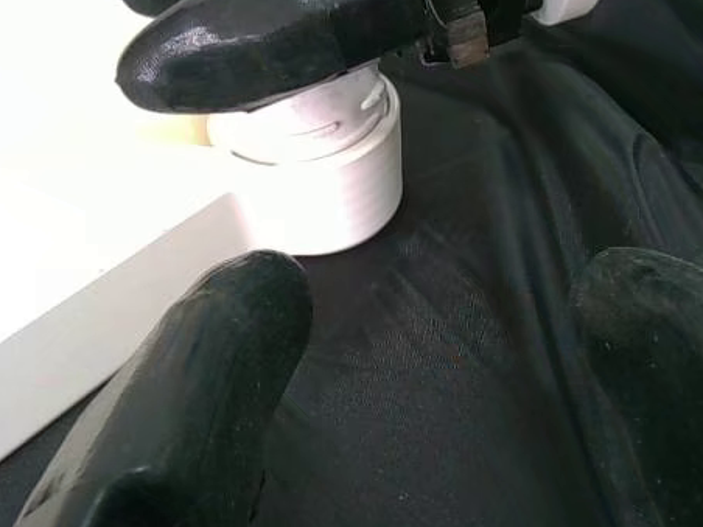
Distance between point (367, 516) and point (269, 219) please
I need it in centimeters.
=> 7.6 cm
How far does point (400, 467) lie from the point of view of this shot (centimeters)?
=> 14.5 cm
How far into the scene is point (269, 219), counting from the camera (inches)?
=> 6.6 in
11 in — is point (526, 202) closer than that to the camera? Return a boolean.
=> True
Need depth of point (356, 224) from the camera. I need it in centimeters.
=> 17.8 cm
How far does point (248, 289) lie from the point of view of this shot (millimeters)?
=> 83 mm
